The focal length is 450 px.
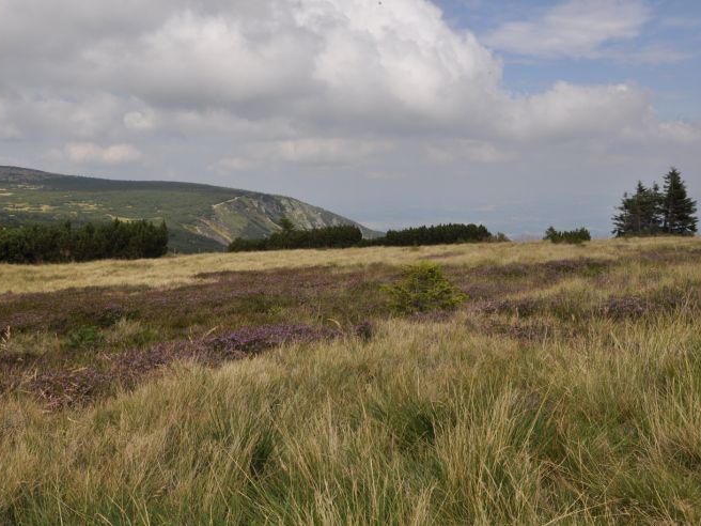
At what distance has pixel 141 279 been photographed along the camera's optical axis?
27.2 m

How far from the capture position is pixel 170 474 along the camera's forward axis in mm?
2440

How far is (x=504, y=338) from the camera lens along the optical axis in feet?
19.1

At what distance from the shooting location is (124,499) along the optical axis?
7.51ft

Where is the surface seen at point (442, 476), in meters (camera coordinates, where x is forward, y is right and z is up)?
(2.17, 0.45, -1.03)

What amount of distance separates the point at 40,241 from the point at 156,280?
4544 cm

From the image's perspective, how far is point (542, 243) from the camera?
39546mm

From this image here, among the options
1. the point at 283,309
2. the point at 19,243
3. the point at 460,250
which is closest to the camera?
the point at 283,309

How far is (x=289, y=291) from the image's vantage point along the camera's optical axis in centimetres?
1720

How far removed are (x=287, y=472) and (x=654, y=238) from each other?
146 ft

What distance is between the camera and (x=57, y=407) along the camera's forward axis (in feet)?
15.1

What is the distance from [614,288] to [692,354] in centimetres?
656

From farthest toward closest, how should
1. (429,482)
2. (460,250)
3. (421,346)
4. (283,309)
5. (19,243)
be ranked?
1. (19,243)
2. (460,250)
3. (283,309)
4. (421,346)
5. (429,482)

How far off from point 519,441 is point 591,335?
3307 millimetres

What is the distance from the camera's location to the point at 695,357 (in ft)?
12.1

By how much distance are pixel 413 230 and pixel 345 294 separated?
208 feet

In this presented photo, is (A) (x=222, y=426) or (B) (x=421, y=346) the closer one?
(A) (x=222, y=426)

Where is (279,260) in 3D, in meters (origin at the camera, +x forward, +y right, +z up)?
(37.37, -5.87, 0.20)

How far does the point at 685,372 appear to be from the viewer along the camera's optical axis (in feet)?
11.1

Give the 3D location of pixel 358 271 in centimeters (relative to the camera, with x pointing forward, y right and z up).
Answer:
(2498, 44, -45)

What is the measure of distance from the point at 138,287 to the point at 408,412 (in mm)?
22467

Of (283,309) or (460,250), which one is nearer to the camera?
(283,309)

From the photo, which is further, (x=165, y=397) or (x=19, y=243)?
(x=19, y=243)
